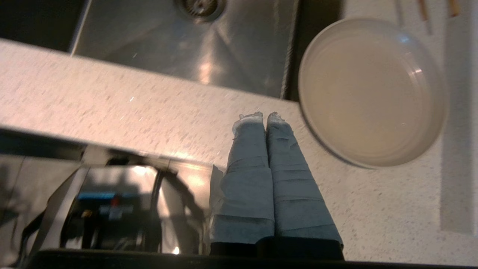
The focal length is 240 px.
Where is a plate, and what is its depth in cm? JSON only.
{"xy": [371, 91], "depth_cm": 32.3}
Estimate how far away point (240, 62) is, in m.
0.560
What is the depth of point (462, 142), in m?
0.310
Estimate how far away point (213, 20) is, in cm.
57.4
